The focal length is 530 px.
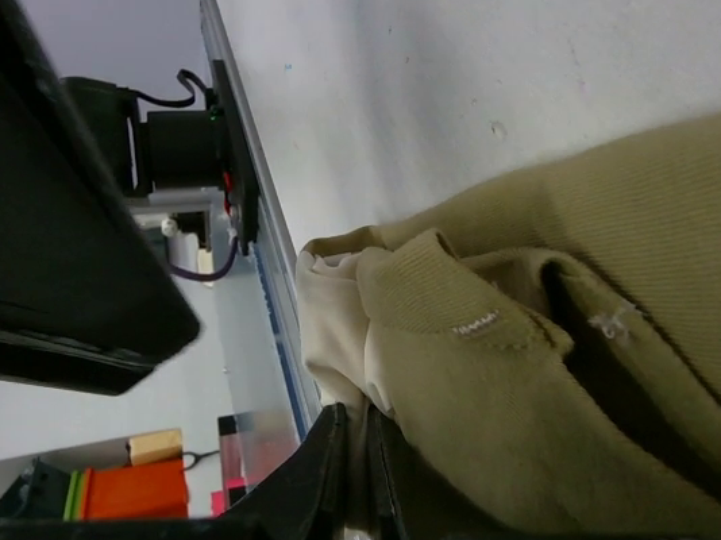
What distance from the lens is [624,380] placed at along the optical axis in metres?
0.07

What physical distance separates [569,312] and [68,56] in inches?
30.10

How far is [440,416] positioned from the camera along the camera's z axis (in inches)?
3.83

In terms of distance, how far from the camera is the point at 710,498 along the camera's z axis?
0.208 ft

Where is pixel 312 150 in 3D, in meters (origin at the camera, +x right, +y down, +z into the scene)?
(-0.022, -0.054, 0.240)

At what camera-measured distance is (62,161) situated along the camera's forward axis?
8.7 centimetres

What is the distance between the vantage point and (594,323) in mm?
76

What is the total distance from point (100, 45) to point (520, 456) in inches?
29.59

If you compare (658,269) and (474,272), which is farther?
(474,272)

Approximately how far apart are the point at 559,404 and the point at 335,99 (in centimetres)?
15.3

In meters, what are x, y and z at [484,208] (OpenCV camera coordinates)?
(0.023, -0.011, 0.099)

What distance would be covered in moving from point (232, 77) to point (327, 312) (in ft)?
1.17

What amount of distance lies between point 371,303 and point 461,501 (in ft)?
0.14

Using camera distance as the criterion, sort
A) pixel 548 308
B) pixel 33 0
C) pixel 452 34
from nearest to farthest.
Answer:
pixel 548 308 < pixel 452 34 < pixel 33 0

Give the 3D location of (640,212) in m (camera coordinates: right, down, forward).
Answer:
(0.037, -0.008, 0.070)

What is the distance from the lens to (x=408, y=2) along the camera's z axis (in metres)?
0.13

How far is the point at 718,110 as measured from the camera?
6.1cm

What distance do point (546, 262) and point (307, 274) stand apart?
2.74 inches

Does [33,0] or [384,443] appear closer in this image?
[384,443]

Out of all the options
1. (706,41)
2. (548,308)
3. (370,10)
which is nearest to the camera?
(706,41)

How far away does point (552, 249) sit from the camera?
86mm

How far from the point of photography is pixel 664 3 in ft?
0.21
